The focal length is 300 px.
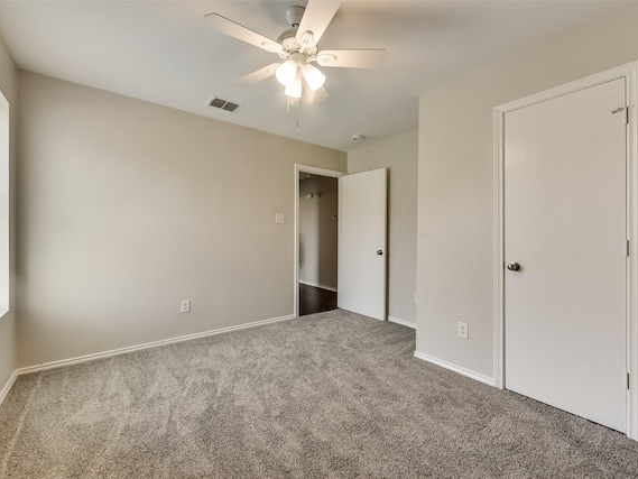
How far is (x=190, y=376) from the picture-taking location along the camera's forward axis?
2322 millimetres

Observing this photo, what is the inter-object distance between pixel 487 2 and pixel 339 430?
250cm

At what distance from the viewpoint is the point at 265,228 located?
3.63 m

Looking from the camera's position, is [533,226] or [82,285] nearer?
[533,226]

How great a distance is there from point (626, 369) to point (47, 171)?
13.7ft

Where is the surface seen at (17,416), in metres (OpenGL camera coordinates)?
(-1.82, -1.07, -1.80)

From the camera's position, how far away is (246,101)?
2803 mm

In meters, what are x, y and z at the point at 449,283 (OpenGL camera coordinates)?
(1.09, -0.37, -2.46)

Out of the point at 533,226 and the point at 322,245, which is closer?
the point at 533,226

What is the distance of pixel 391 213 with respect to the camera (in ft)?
12.5

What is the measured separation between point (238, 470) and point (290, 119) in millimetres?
3023

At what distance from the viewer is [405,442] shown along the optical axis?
5.22 feet

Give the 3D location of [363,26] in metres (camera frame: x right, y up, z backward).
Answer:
(0.27, 1.28, -1.77)

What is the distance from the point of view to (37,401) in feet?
6.44

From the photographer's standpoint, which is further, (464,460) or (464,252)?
(464,252)

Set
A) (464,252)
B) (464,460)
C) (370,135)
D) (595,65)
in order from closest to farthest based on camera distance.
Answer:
1. (464,460)
2. (595,65)
3. (464,252)
4. (370,135)

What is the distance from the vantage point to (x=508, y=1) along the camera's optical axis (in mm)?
1588

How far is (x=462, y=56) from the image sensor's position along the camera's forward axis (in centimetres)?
209

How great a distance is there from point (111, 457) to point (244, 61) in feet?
8.27

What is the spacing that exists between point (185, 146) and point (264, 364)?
228 cm

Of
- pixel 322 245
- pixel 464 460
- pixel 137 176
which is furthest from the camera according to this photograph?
pixel 322 245

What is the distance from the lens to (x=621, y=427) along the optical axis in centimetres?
165

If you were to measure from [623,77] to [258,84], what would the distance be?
7.86 feet
